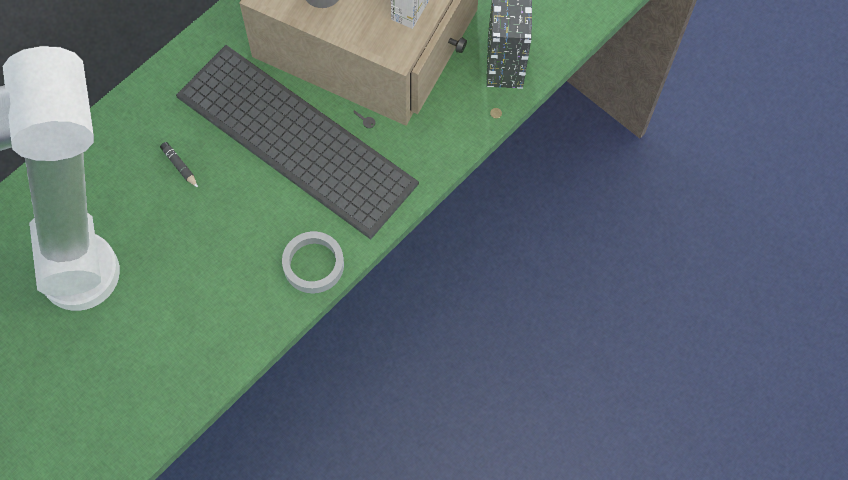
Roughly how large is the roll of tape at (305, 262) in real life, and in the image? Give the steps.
Real size ≈ 9.9 cm
Edges: (282, 262), (343, 262)
Apparent size = 343 − 282 = 61 px
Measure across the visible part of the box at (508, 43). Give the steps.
Real size ≈ 6.9 cm
Edges: (488, 43), (530, 44)
Apparent size = √((530 − 488)² + (44 − 43)²) = 42 px
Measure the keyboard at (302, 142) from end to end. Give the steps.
Real size ≈ 43.2 cm
Edges: (202, 69), (395, 210)
Apparent size = √((395 − 202)² + (210 − 69)²) = 239 px
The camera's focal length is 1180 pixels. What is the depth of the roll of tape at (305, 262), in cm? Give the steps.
Distance from the camera = focal length × real size ÷ apparent size = 1180 × 9.9 ÷ 61 = 191.5 cm
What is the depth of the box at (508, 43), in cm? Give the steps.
Distance from the camera = focal length × real size ÷ apparent size = 1180 × 6.9 ÷ 42 = 193.9 cm
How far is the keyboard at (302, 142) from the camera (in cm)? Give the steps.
Distance from the camera = focal length × real size ÷ apparent size = 1180 × 43.2 ÷ 239 = 213.3 cm
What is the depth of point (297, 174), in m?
1.986
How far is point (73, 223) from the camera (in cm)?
168.6
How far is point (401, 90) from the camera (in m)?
1.937
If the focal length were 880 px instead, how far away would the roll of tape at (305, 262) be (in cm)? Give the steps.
Distance from the camera = focal length × real size ÷ apparent size = 880 × 9.9 ÷ 61 = 142.8 cm
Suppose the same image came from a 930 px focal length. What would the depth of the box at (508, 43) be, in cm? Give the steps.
Distance from the camera = focal length × real size ÷ apparent size = 930 × 6.9 ÷ 42 = 152.8 cm
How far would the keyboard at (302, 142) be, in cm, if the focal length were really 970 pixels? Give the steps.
Distance from the camera = focal length × real size ÷ apparent size = 970 × 43.2 ÷ 239 = 175.3 cm
